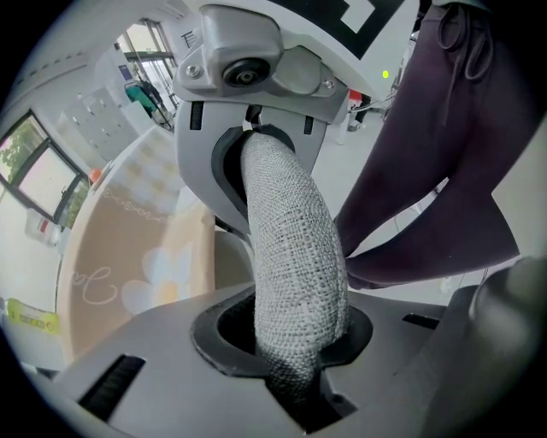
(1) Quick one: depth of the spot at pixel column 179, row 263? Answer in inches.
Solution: Roughly 7.8 in from the viewpoint.
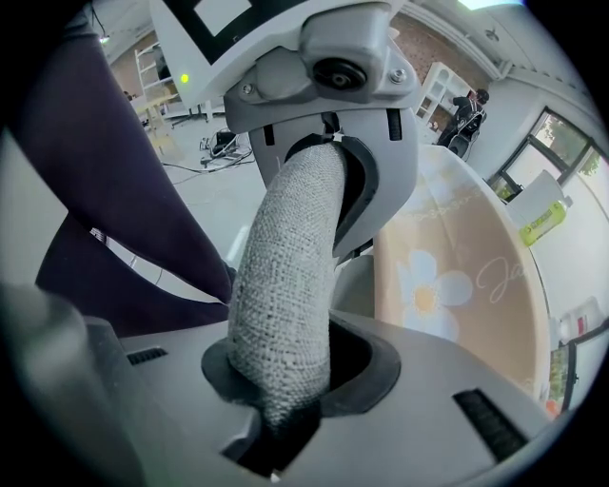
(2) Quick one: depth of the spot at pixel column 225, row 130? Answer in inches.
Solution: Roughly 54.0 in from the viewpoint.
